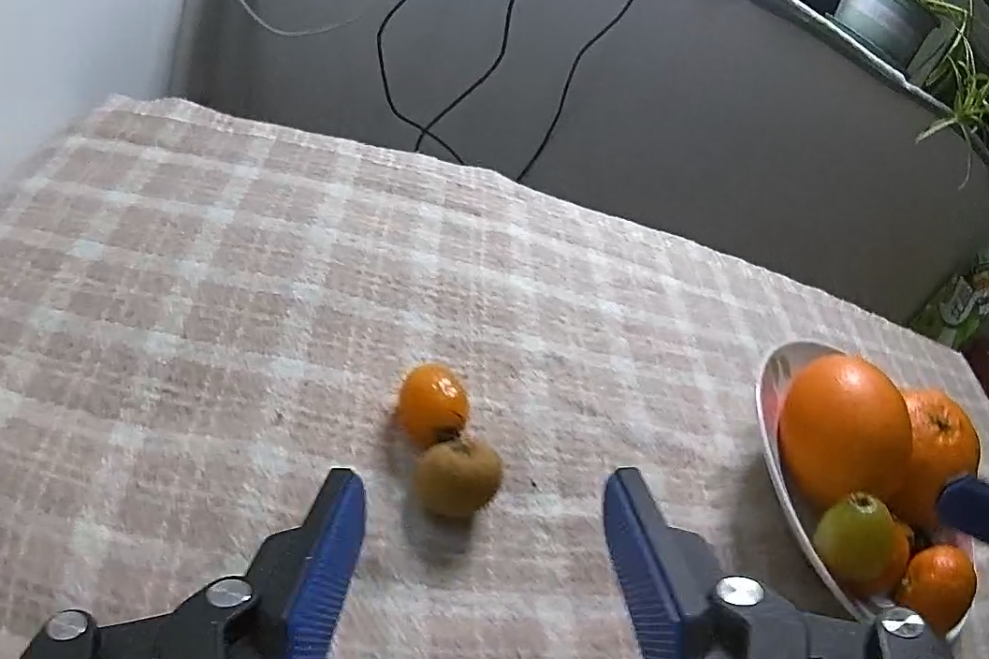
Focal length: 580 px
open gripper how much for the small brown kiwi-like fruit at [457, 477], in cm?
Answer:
2.7 centimetres.
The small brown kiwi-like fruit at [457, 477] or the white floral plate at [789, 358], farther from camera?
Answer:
The white floral plate.
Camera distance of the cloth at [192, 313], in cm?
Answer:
19.9 centimetres.
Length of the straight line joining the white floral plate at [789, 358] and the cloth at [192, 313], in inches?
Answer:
11.0 inches.
